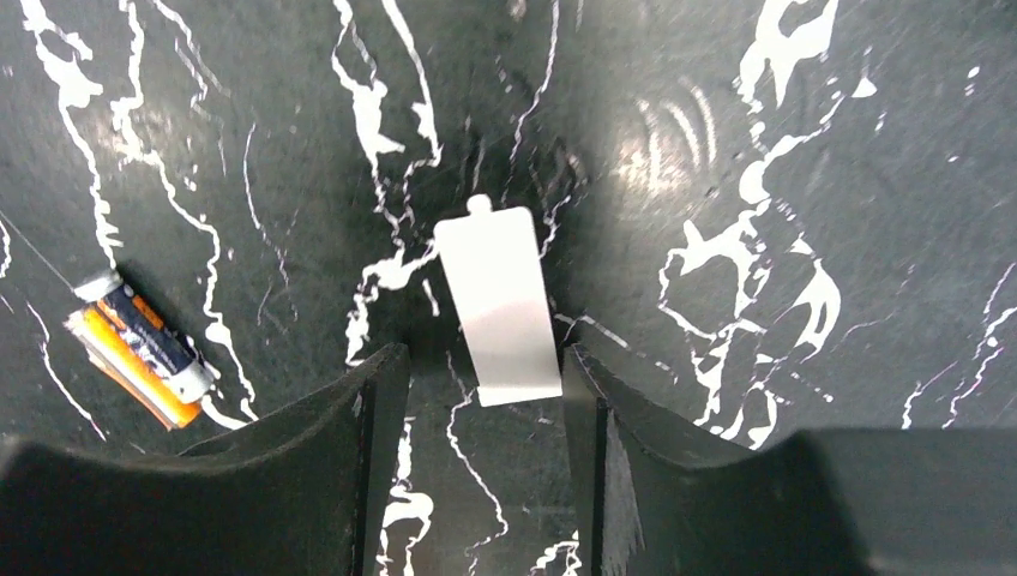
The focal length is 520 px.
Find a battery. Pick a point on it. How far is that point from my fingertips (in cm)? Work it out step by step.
Where the fingertips would meet: at (481, 355), depth ≈ 14.9 cm
Battery: at (107, 293), depth ≈ 13.3 cm
Ahead = object depth - fingertip depth = 13.3 - 14.9 = -1.6 cm
Right of the fingertips ≈ -9.6 cm
Down from the fingertips ≈ -1.8 cm
Distance = √(ahead² + right² + down²) = √((-1.6)² + (-9.6)² + (-1.8)²) = 9.9 cm
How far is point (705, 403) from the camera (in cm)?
16.2
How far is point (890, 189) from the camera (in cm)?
12.5
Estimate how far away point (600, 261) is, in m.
0.14
